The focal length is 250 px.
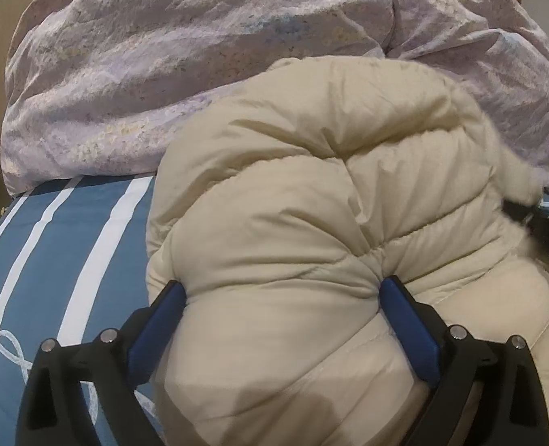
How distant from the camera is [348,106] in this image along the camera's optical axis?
3.49 inches

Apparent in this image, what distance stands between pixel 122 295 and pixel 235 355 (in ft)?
0.41

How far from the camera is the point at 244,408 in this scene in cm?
6.1

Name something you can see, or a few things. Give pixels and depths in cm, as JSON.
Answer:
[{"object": "crumpled lilac duvet", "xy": [203, 54], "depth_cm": 19.6}, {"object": "cream quilted puffer jacket", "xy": [325, 203], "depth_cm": 8.5}]

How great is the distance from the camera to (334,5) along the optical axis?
0.554 feet

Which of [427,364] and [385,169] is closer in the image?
[427,364]

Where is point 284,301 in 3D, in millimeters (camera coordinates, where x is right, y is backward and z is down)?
(3, -79, 26)

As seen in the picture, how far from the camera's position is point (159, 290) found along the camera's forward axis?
10.3 cm

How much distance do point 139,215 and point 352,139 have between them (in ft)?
0.64

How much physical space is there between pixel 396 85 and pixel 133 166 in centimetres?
25.7

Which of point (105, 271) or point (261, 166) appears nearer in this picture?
point (261, 166)

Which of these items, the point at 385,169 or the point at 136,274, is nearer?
the point at 385,169

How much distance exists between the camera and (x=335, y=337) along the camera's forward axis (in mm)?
79

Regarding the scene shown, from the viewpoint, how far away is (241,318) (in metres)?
0.08

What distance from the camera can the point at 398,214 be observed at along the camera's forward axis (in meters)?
0.09

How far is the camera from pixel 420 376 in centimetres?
5.8

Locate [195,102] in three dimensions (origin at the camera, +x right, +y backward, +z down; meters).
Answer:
(-0.082, -0.224, -0.123)
